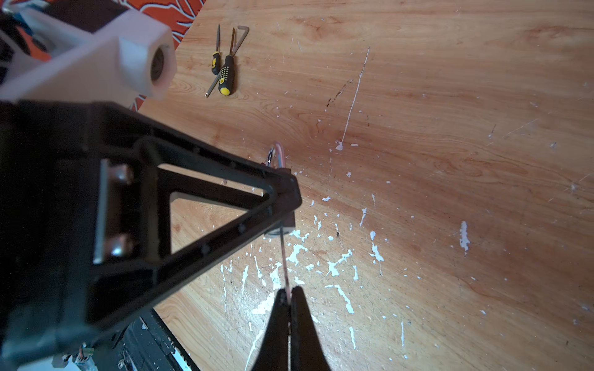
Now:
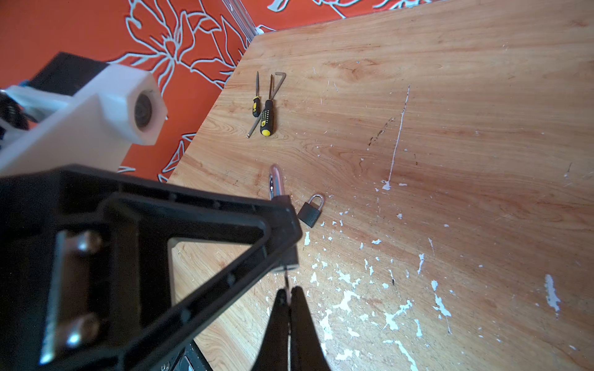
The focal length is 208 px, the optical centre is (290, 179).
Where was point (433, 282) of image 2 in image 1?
[372, 232]
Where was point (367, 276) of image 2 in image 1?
[315, 230]
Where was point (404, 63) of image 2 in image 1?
[367, 23]
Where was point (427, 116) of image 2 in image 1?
[382, 78]
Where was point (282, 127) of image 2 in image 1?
[242, 87]
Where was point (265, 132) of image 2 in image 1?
[224, 91]
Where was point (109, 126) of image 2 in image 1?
moved
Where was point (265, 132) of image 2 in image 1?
[224, 90]
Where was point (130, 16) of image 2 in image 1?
out of view
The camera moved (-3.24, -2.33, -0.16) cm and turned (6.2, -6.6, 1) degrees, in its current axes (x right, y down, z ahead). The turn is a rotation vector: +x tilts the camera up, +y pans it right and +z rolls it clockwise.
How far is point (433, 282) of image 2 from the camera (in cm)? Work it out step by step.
Match in image 1: (372, 232)
Lens distortion: small, but non-square pixels can throw off triangulation
Depth: about 23.6 cm
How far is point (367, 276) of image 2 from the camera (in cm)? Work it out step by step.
Match in image 1: (315, 230)
Lens distortion: small, but non-square pixels can throw off triangulation
Depth: about 27.0 cm
